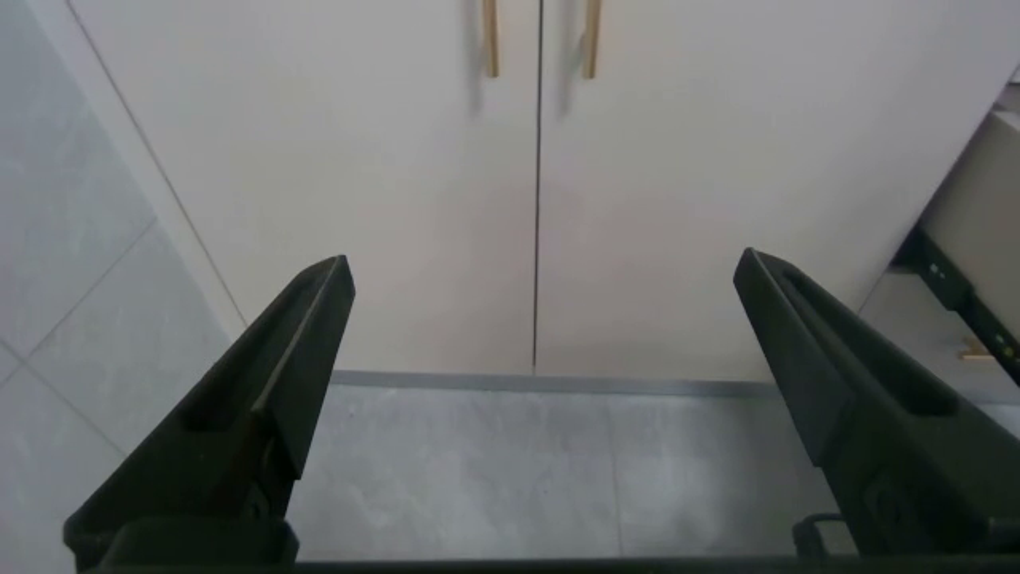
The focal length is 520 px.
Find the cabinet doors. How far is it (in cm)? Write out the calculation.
Pixel: (717, 144)
Opposite edges: (541, 190), (933, 190)
Apparent size = 933 - 541 = 392 px
Physical size: about 37.4 cm
Distance = focal length * physical size / apparent size = 520 * 37.4 / 392 = 49.6 cm
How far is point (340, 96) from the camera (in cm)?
45.9
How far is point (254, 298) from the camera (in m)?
0.658
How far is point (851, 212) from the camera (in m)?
0.506
